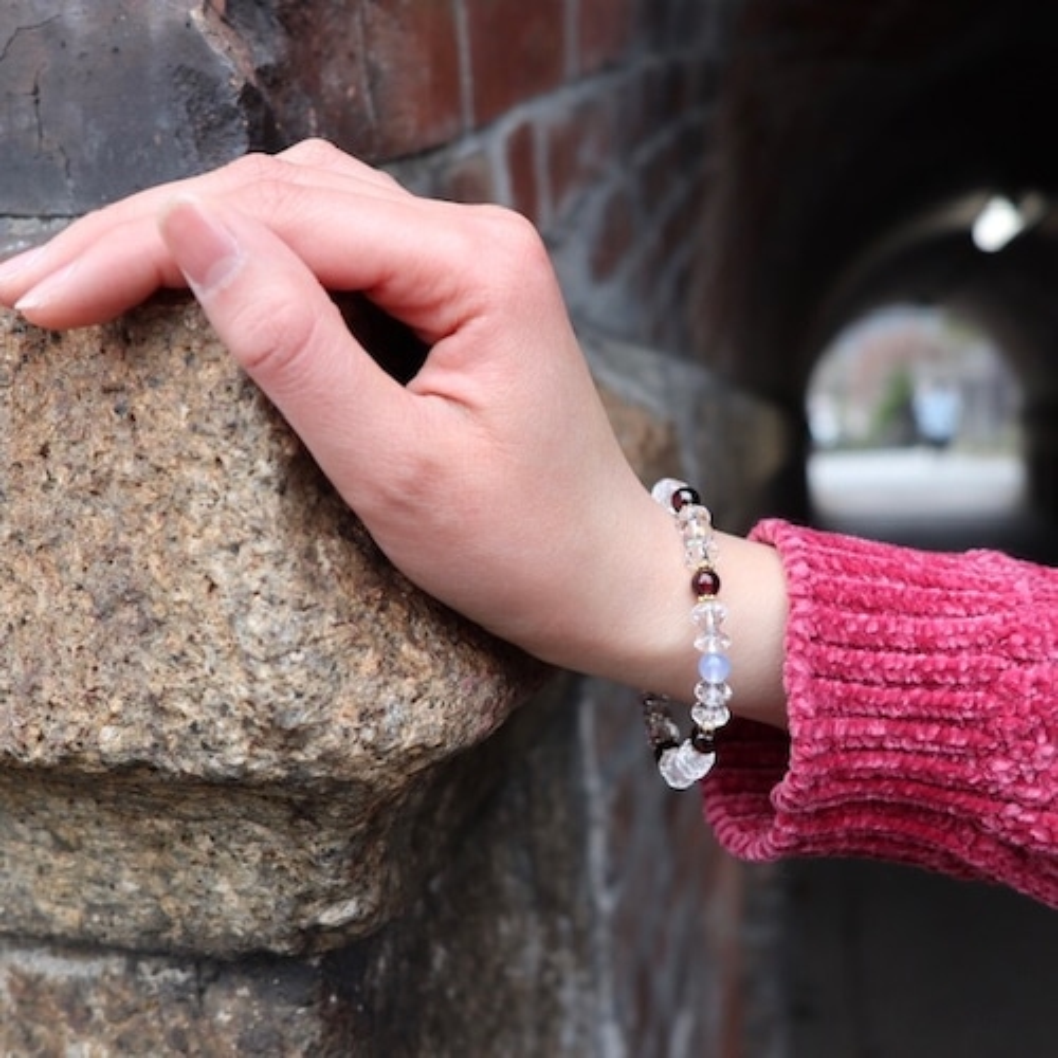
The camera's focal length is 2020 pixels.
how long is the bracelet at (707, 642)
In centimetres, please. No need to be exact.
It's about 7 cm long.

